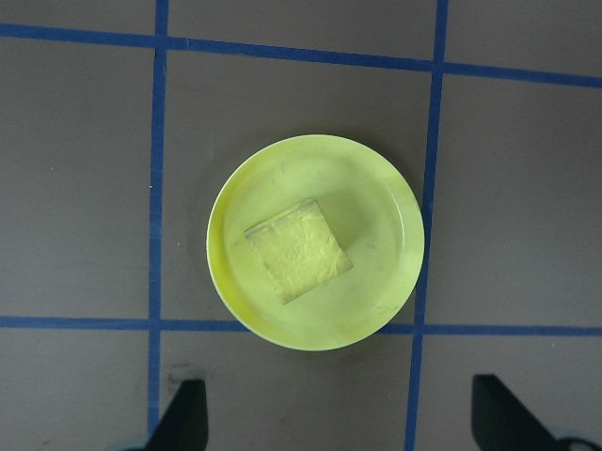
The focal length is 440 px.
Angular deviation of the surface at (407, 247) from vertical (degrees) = 58°
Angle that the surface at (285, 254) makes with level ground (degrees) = 1°
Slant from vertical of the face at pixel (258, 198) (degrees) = 86°
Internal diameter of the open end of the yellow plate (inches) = 6.9 inches
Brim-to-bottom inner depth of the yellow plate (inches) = 0.6 inches
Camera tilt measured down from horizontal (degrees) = 82°
